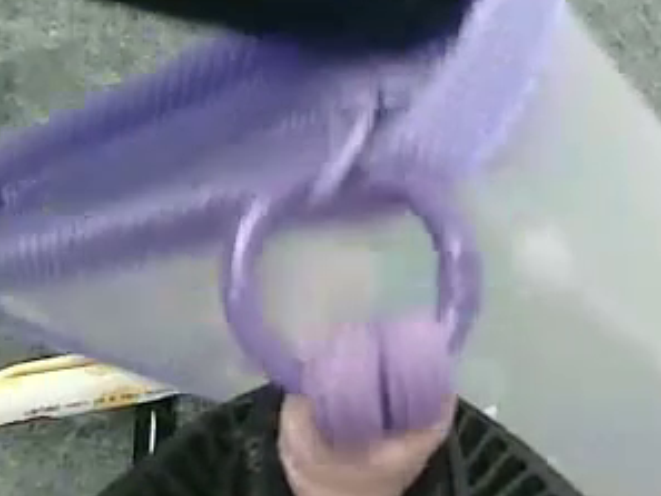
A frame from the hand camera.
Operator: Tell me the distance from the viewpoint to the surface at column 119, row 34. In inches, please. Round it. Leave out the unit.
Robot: 11
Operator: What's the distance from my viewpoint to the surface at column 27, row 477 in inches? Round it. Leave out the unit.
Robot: 9
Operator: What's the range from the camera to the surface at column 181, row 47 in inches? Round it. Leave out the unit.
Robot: 11
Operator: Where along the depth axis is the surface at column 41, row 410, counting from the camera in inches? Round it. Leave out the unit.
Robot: 9
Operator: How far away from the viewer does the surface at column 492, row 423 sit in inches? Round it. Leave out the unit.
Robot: 5
